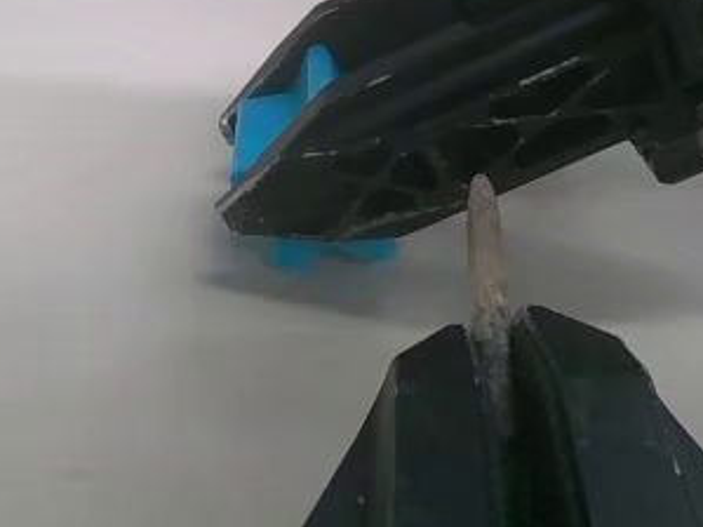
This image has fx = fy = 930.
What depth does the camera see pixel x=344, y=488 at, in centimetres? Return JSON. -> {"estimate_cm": 7.1}
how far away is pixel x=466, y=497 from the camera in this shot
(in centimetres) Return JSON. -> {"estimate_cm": 6.5}
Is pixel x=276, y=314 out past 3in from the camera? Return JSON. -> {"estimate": true}
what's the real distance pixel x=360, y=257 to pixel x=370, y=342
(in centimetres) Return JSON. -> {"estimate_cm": 2.3}
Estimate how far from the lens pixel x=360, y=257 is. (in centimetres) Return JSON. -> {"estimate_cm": 17.7}
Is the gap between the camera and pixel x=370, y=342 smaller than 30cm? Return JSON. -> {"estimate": true}
